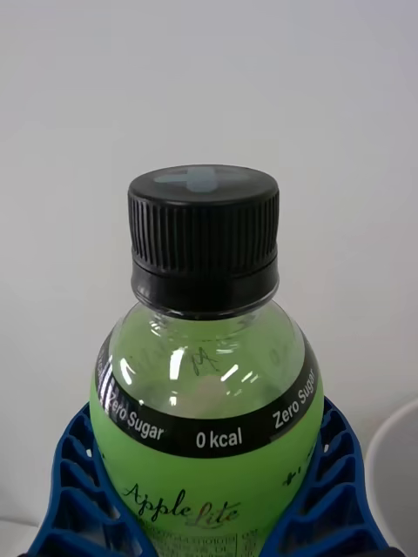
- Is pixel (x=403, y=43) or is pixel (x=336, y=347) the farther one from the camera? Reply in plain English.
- Between pixel (x=403, y=43) and pixel (x=336, y=347), the more distant from the lens is pixel (x=336, y=347).
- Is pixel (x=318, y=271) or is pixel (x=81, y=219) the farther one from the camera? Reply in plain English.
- Between pixel (x=318, y=271) and pixel (x=81, y=219), the more distant from the lens is pixel (x=81, y=219).
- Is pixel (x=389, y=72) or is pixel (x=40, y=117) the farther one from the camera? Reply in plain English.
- Between pixel (x=389, y=72) and pixel (x=40, y=117), the more distant from the lens is pixel (x=40, y=117).
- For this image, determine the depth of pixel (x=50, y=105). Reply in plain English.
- From the lens, pixel (x=50, y=105) is about 12.6 inches away.
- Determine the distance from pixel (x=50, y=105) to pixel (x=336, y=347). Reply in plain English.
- Between pixel (x=50, y=105) and pixel (x=336, y=347), the distance is 13.9 inches.
